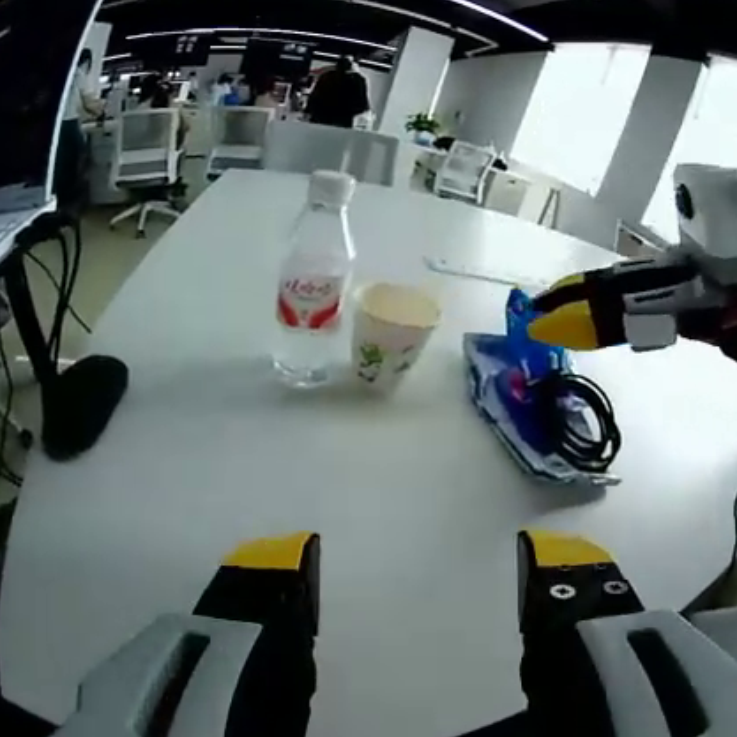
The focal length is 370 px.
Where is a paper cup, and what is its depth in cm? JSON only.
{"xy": [386, 338], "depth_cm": 28.6}
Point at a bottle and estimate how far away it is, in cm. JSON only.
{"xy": [315, 273], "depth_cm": 24.1}
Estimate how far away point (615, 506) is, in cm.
29.7
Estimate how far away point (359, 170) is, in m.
1.043
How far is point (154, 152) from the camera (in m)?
1.696
